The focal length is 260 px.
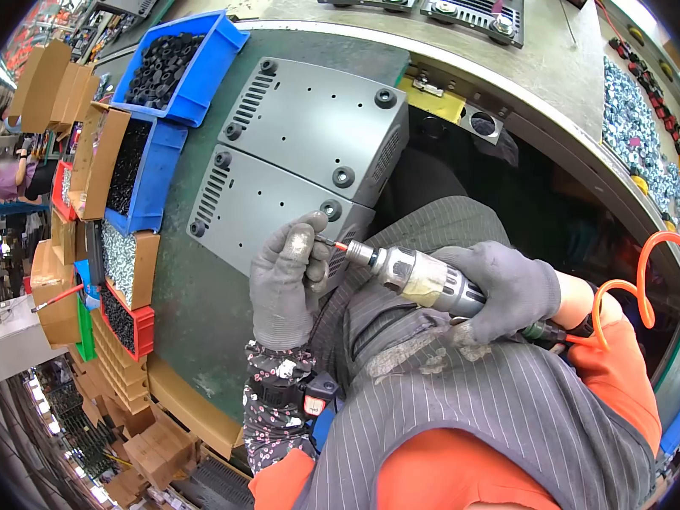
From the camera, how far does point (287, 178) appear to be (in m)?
0.310

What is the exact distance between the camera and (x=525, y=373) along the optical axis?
172 millimetres

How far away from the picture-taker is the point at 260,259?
0.236m

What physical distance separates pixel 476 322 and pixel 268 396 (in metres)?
0.227

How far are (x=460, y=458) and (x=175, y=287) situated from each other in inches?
19.46

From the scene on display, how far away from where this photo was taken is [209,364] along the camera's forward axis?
415 millimetres

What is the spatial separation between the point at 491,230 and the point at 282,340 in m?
0.405

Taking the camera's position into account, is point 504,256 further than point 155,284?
No

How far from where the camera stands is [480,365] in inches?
8.51

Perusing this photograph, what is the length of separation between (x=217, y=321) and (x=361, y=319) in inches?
9.25

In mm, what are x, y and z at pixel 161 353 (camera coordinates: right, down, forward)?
(-410, 222, 466)

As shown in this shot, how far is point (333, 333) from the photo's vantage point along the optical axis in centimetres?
46.7

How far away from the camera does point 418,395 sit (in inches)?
7.47

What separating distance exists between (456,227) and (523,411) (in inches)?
12.61

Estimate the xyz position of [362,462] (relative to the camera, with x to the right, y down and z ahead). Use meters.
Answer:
(0.020, 0.186, 0.179)

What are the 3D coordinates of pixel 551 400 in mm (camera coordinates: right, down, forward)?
(176, 119, 136)

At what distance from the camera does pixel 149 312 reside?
1.430 feet

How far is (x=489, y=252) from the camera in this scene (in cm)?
19.5

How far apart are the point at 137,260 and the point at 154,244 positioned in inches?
1.87

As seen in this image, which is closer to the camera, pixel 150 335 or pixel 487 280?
pixel 487 280
